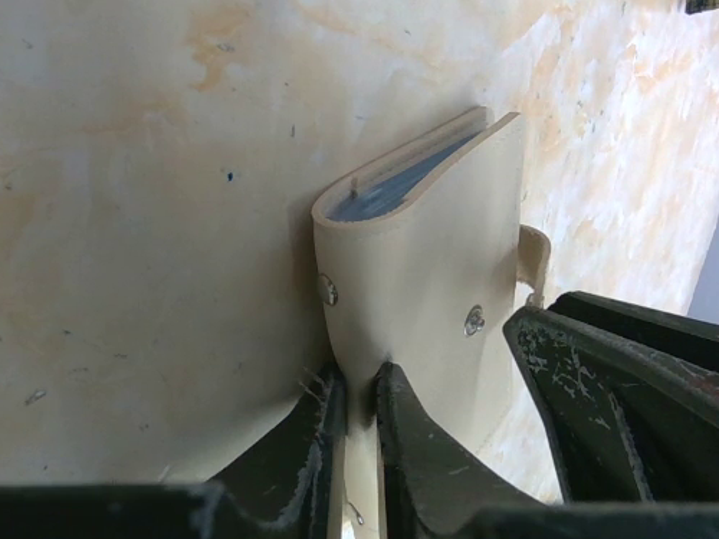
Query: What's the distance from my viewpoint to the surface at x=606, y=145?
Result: The camera is 10.1 in from the surface at x=606, y=145.
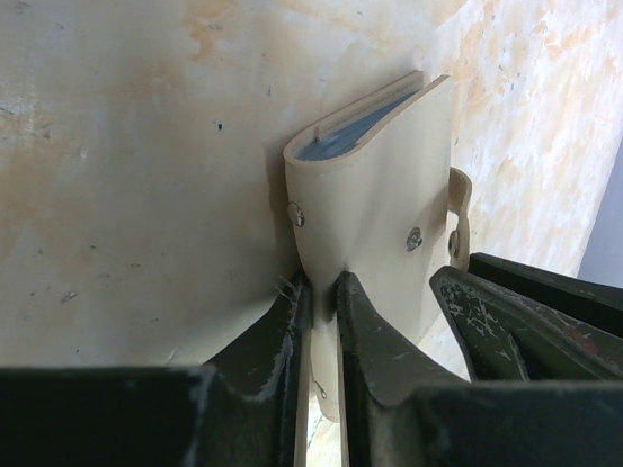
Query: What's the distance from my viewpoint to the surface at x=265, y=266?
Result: The camera is 5.5 in from the surface at x=265, y=266.
